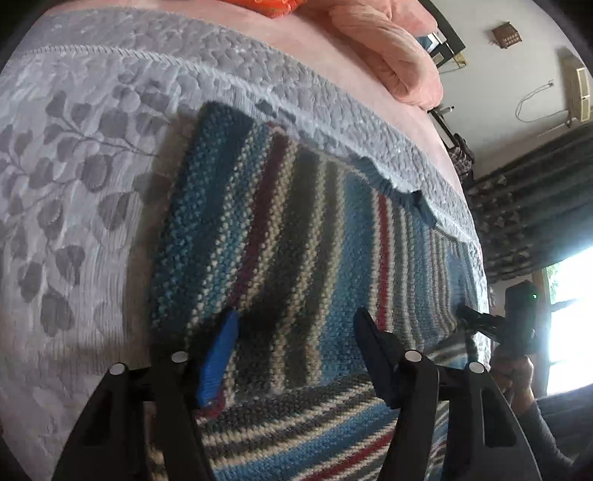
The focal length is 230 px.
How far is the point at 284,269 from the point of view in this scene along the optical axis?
0.126 meters

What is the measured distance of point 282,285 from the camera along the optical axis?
12.3 centimetres

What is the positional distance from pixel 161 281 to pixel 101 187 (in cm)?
7.2

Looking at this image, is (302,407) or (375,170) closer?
(302,407)

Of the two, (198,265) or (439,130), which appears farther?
(439,130)

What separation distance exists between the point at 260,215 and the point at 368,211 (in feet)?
0.321

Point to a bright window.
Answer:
(570, 315)

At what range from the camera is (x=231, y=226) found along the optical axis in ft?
0.382

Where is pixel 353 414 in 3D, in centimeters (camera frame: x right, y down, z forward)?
(4.4, 13.2, 13.5)

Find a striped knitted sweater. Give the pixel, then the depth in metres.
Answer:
[296,228], 0.138 metres

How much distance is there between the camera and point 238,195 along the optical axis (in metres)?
0.124

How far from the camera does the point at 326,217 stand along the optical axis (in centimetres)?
15.4

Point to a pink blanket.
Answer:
[389, 45]

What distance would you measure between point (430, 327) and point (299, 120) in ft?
0.851

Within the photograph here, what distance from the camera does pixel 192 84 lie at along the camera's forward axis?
0.496 ft

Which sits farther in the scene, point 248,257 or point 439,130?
point 439,130

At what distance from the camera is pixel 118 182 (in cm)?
10.2

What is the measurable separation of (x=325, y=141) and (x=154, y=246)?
194mm

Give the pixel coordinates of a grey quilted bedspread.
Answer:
(89,184)

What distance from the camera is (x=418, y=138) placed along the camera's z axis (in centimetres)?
50.5

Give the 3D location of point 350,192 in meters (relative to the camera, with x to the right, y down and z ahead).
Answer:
(0.043, -0.038, 0.177)
